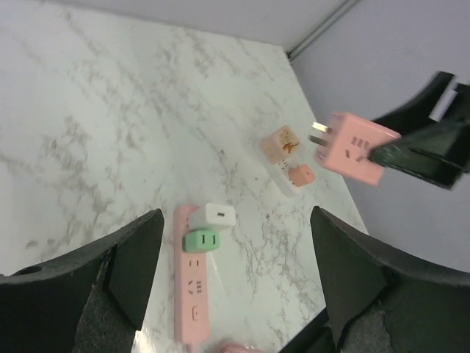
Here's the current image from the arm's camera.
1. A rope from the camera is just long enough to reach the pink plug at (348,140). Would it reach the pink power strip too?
no
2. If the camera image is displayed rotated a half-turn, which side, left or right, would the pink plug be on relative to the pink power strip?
left
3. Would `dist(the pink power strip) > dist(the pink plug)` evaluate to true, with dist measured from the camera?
yes
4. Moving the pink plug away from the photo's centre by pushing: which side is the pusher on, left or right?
left
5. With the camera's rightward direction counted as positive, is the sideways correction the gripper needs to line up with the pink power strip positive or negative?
negative
